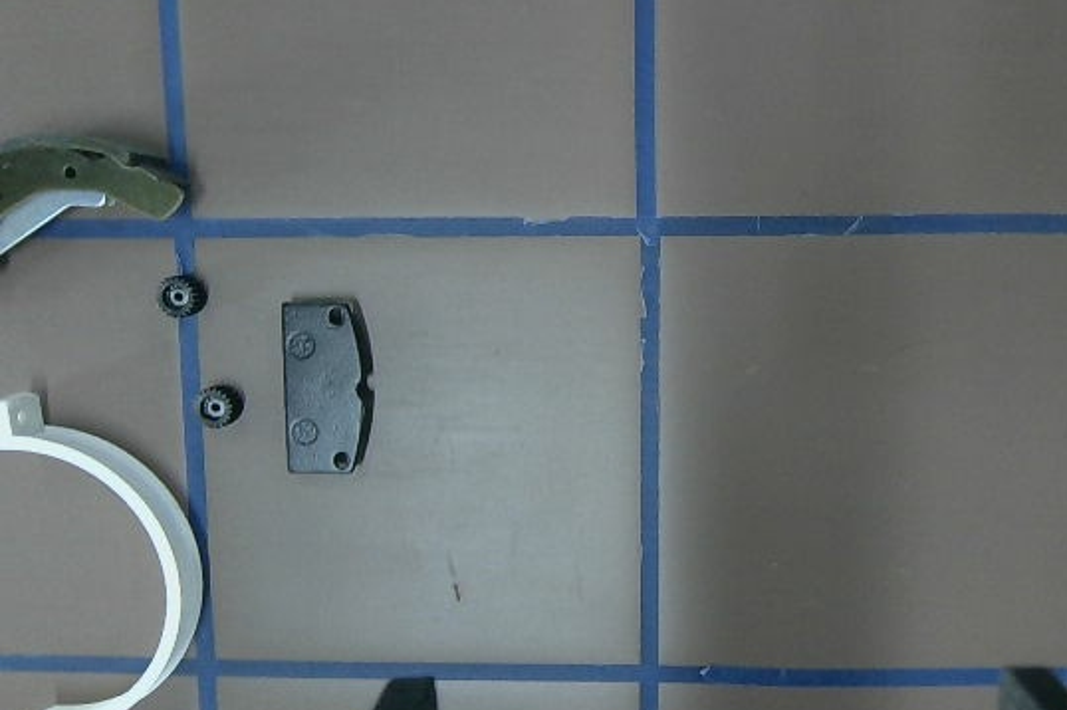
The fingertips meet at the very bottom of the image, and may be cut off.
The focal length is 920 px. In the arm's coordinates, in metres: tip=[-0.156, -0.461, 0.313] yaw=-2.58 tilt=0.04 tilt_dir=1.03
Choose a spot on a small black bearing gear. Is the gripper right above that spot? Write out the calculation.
Small black bearing gear: at (183, 294)
Going straight down, the gripper lands at: (688, 396)
Error right in the picture ~ -0.256 m
Error up in the picture ~ 0.056 m
Picture right, in the arm's axes = (cos(yaw), sin(yaw)) = (cos(-2.58), sin(-2.58)) = (-0.846, -0.533)
Picture up, in the arm's axes = (-sin(yaw), cos(yaw)) = (0.533, -0.846)
Move = error right * picture right + error up * picture up = -0.256 * (-0.846, -0.533) + 0.056 * (0.533, -0.846) = (0.246, 0.089) m
New position = tip + move = (-0.156, -0.461) + (0.246, 0.089) = (0.090, -0.372) m
Length of the move = sqrt(0.246**2 + 0.089**2) = 0.262 m
Lined up (within 0.02 m)? 0.262 >= 0.02, so no
